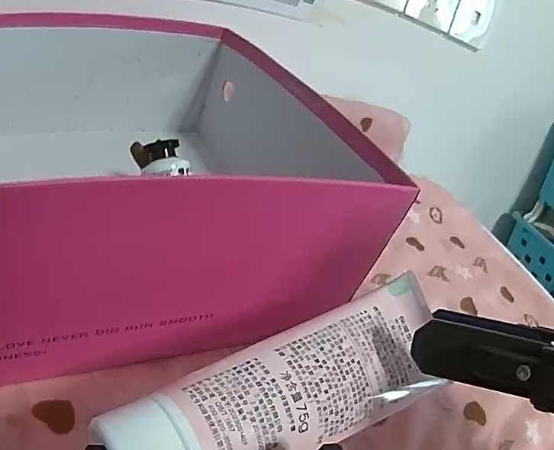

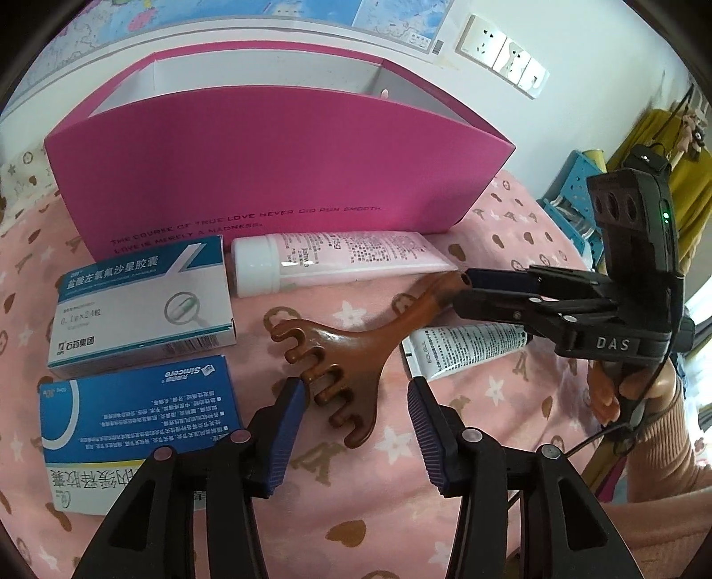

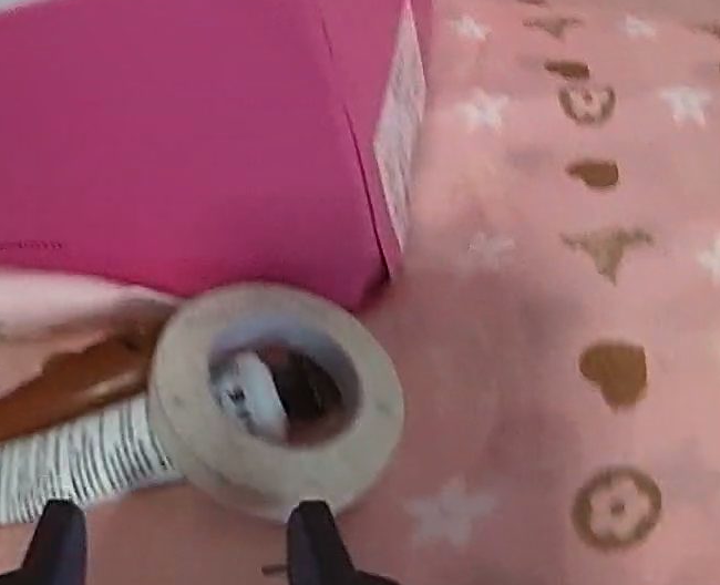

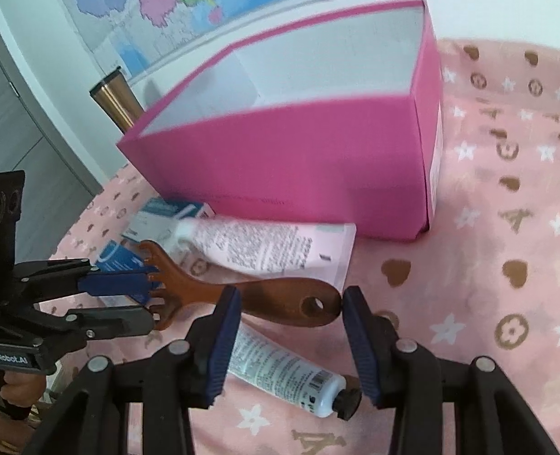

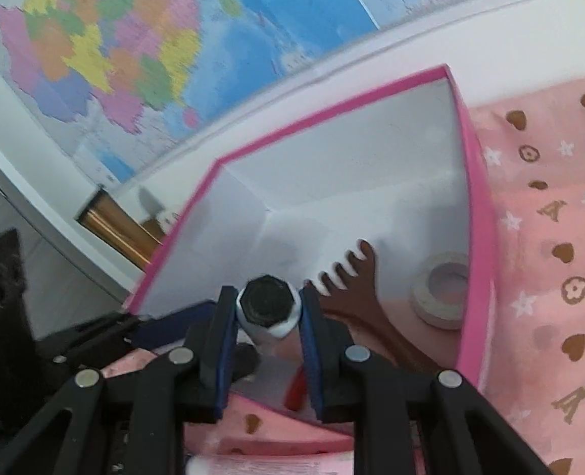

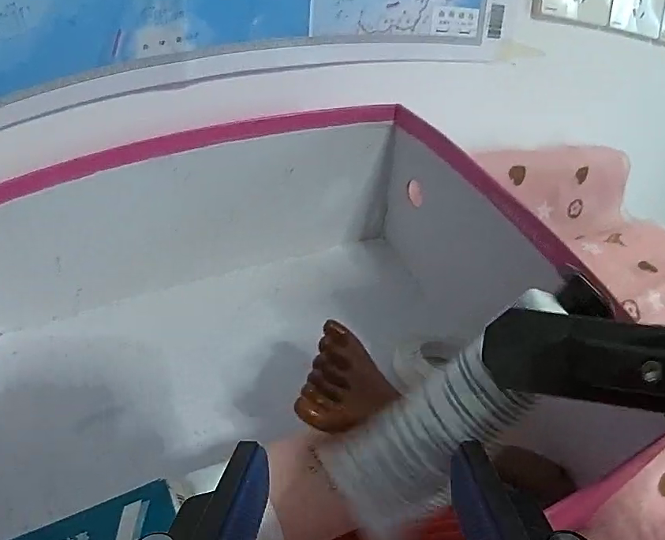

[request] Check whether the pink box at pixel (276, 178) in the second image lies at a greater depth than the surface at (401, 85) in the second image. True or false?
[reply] False
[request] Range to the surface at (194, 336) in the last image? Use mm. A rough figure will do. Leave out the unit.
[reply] 280
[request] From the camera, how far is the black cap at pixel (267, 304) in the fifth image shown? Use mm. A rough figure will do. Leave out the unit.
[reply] 118
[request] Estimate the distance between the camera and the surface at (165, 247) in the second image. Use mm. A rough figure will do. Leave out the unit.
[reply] 126
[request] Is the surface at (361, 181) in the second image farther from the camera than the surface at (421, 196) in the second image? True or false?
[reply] False
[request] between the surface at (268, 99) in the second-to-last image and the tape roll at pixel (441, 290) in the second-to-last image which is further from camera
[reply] surface at (268, 99) in the second-to-last image
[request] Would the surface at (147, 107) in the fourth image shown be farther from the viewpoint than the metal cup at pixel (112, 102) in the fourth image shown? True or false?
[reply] True
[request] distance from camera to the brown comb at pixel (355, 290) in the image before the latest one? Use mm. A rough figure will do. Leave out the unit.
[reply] 200
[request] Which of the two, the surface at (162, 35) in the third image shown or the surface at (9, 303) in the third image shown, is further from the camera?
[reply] surface at (9, 303) in the third image shown
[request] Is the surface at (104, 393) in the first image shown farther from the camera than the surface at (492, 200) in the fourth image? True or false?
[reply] True
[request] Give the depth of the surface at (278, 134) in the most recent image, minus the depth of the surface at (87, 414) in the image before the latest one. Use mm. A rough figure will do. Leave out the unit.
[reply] 222
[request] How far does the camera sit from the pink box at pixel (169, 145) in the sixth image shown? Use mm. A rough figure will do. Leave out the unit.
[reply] 251
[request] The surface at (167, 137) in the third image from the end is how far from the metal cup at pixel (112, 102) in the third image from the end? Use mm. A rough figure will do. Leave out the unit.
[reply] 412
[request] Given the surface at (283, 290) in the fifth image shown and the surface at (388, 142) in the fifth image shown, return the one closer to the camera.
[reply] surface at (283, 290) in the fifth image shown
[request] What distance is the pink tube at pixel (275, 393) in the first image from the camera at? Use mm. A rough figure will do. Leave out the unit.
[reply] 128
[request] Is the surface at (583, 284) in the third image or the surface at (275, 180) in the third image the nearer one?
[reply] surface at (275, 180) in the third image
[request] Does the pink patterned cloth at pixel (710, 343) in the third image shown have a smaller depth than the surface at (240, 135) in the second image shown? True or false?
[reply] False
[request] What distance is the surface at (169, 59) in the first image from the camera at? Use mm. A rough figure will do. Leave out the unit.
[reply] 369
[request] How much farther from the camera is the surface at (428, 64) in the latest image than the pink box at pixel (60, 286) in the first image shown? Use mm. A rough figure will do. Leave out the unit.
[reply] 162
